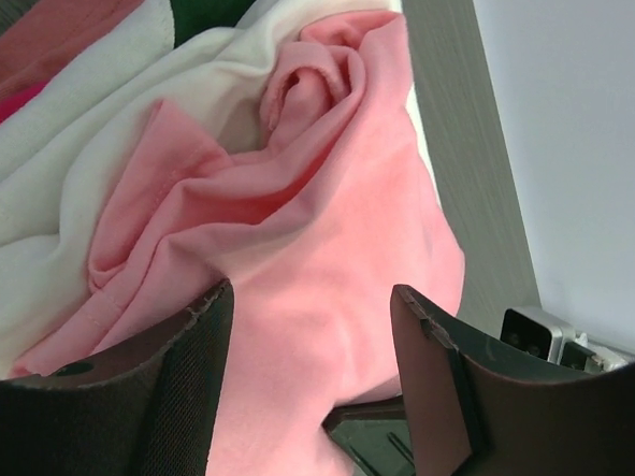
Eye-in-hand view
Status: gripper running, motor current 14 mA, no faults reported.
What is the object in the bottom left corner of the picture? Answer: It is a black finger of the gripper.
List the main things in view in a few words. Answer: Pink and white cloths, black gripper fingers, grey surface
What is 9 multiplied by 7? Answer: 9 multiplied by 7 is 63.
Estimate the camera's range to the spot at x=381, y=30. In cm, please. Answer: about 16.7 cm
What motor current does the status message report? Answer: The reported motor current is 14 mA.
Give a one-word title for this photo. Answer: Fabrics
